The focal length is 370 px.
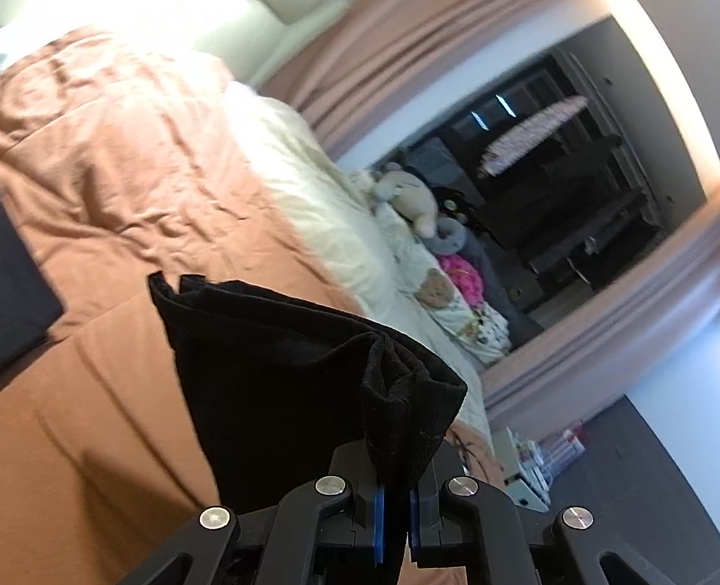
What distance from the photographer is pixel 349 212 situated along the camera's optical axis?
4.351 feet

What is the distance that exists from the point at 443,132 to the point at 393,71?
1.029 metres

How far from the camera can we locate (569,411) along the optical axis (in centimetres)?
179.6

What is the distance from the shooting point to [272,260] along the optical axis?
0.858m

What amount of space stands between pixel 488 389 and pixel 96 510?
183.8 centimetres

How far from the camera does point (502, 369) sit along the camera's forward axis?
71.39 inches

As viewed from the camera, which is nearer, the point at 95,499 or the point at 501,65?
the point at 95,499

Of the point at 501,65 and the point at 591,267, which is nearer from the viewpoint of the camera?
the point at 501,65

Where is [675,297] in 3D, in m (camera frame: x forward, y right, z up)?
(1.508, 1.706, 0.004)

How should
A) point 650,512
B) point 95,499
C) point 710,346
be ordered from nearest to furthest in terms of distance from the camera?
point 95,499, point 650,512, point 710,346

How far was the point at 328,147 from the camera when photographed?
1560 mm

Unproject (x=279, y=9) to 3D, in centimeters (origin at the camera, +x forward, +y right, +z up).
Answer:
(107.5, -32.0, 105.0)

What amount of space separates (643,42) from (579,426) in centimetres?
219.1

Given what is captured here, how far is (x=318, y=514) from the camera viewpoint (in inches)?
2.67

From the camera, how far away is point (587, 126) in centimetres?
212.0

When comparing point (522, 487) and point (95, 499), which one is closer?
point (95, 499)

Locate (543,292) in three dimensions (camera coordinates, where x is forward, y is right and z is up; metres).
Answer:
(2.624, 1.396, 0.016)

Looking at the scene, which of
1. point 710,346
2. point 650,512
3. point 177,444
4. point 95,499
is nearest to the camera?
point 95,499

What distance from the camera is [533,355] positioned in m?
1.729

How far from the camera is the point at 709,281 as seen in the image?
1446 mm

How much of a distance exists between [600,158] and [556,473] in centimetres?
186.8

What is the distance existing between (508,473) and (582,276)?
4.259ft

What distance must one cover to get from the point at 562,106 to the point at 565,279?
1.361 m
